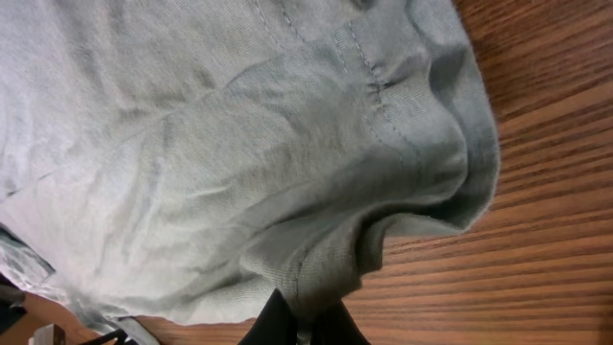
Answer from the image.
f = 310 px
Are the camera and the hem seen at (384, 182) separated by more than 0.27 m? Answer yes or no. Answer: No.
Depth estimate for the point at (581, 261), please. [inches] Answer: Approximately 4.1 in.
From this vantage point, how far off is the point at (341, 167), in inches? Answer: Approximately 4.5 in.
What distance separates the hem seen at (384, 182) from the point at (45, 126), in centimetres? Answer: Approximately 18.0 cm.
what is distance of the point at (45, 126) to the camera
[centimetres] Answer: Approximately 16.6 cm.
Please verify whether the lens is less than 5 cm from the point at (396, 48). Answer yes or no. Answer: No.
